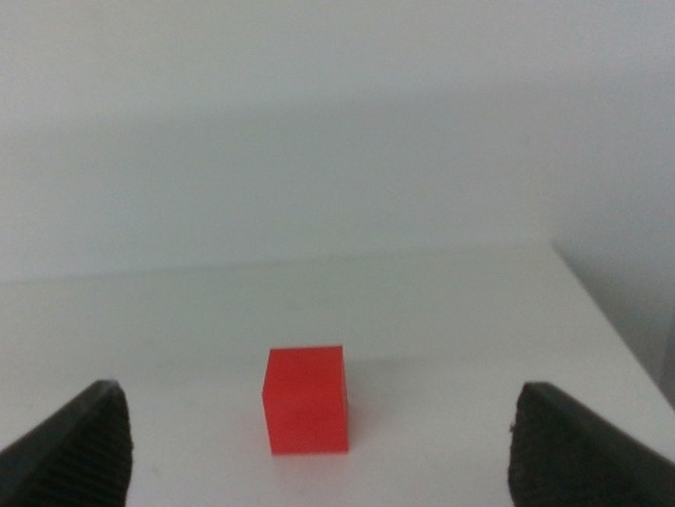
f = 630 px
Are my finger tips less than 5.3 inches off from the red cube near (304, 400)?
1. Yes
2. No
2

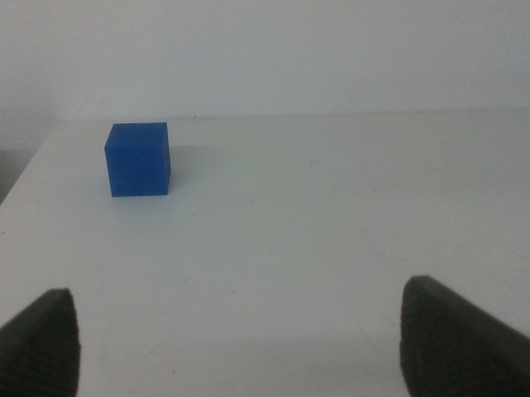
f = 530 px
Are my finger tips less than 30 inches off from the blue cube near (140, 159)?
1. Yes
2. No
1

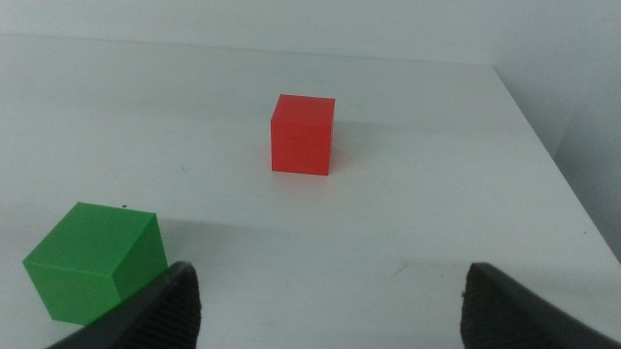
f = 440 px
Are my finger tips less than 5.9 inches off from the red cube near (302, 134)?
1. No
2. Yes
1

